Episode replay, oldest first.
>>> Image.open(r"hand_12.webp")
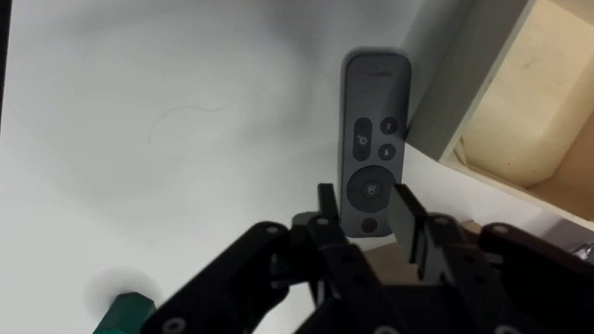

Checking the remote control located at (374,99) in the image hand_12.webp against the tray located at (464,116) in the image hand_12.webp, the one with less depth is the tray.
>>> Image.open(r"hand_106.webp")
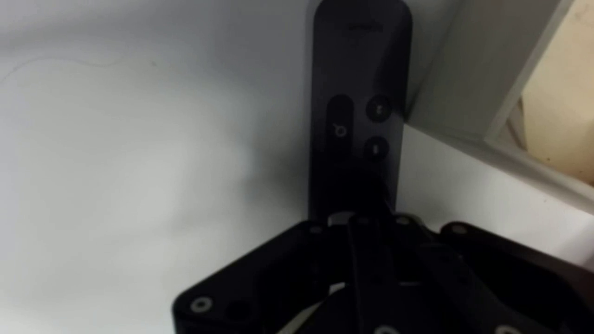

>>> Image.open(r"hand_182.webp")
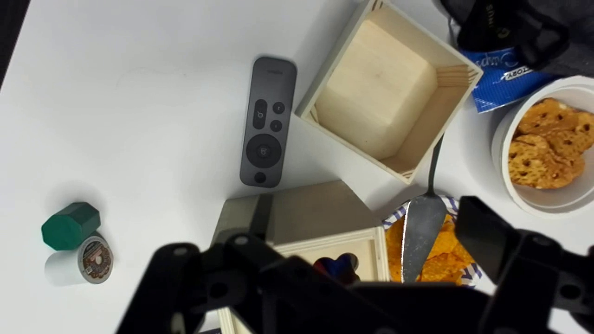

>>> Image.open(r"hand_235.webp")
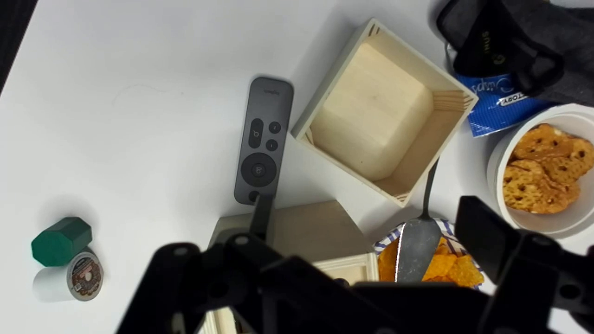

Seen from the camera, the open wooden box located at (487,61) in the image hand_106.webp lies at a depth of 13.0 cm.
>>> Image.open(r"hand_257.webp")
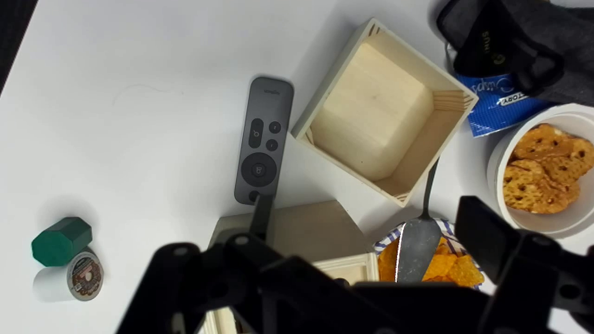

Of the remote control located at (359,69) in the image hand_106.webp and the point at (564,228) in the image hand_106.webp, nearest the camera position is the remote control located at (359,69) in the image hand_106.webp.
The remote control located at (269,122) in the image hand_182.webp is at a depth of 37.1 cm.
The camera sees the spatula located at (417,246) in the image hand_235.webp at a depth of 38.0 cm.
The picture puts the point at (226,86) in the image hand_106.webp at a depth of 15.6 cm.
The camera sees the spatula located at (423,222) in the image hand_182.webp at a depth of 38.2 cm.
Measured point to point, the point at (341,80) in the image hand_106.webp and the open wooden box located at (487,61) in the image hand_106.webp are 5.9 cm apart.
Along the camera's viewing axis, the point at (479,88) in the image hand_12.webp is 18.9 cm out.
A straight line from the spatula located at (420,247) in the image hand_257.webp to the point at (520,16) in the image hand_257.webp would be 25.3 cm long.
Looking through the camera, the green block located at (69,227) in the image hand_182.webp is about 33.5 cm away.
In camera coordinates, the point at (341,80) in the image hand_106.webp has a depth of 15.7 cm.
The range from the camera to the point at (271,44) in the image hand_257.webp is 35.7 cm.
